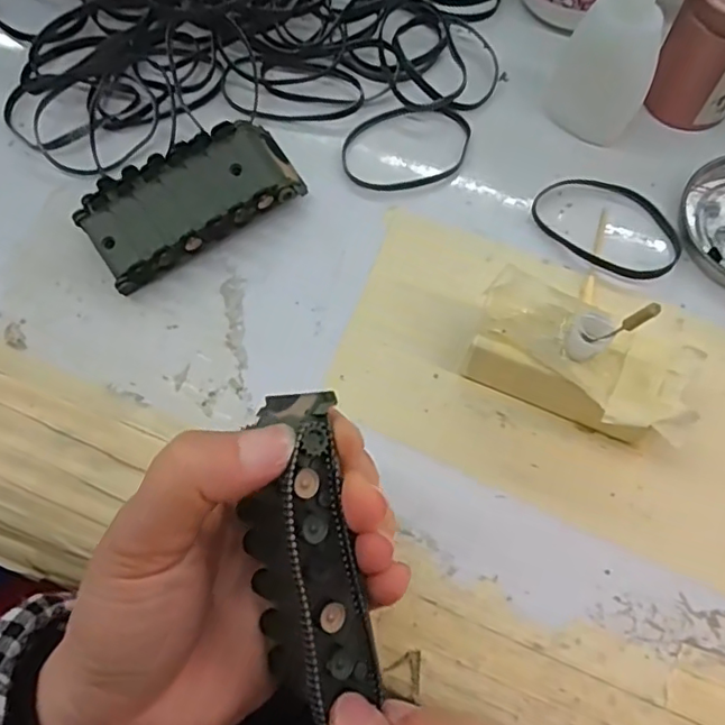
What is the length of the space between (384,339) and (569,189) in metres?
0.123

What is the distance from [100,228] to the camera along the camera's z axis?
286 mm

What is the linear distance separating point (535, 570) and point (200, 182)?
0.714ft

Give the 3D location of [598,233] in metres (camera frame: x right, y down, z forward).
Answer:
(0.112, -0.061, 0.305)

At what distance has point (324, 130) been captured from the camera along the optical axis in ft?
1.087

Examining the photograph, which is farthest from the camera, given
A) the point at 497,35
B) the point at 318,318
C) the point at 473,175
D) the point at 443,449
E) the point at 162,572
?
the point at 497,35

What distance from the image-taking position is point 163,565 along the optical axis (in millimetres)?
174

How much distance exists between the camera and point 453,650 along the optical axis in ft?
0.761

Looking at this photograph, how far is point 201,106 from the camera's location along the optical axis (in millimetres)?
335

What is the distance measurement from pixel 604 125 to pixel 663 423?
16.6cm

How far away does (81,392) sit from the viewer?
272mm

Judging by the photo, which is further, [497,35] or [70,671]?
[497,35]

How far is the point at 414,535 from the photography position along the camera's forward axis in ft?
0.817

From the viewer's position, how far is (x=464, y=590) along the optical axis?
0.240 metres

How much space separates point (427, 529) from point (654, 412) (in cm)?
9.5

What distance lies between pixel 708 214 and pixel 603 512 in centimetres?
15.4

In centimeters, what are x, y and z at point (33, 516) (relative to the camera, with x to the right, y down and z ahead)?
(-13.0, 6.1, 25.3)

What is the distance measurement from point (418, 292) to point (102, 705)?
0.649ft

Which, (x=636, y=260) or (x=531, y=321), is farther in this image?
(x=636, y=260)

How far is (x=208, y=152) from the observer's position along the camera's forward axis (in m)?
0.295

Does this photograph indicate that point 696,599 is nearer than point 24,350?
Yes

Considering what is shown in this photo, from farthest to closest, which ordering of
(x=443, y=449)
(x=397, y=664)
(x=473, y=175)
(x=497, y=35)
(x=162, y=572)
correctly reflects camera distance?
(x=497, y=35), (x=473, y=175), (x=443, y=449), (x=397, y=664), (x=162, y=572)

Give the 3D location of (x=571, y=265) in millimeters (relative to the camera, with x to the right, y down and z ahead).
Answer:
(97, -45, 298)
